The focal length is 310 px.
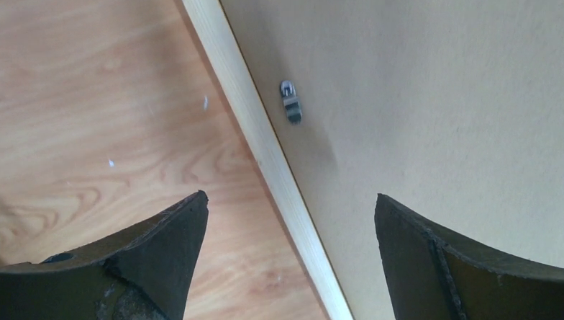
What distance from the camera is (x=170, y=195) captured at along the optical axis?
190mm

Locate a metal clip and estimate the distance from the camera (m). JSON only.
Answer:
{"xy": [290, 102], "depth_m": 0.166}

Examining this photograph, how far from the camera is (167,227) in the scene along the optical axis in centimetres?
10.2

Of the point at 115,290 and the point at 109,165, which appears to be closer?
the point at 115,290

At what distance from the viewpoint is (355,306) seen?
0.242 metres

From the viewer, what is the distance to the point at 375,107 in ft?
0.562

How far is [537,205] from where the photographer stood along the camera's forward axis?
21.1 centimetres

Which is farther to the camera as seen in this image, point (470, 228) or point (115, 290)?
point (470, 228)

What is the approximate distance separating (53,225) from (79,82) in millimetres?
91

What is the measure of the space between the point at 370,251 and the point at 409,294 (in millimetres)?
119

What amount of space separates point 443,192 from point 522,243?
92mm

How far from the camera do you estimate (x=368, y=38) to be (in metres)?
0.156

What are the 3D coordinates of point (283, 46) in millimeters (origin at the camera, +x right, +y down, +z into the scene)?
(1, -57, 157)

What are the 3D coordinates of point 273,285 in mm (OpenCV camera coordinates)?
(-6, 92, 227)

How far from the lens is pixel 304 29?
0.154m

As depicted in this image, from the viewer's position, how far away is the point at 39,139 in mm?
168

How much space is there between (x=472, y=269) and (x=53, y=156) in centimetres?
19.9

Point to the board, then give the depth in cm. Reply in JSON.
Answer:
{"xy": [450, 96], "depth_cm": 17.1}

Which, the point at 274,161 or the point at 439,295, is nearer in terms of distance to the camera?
the point at 439,295
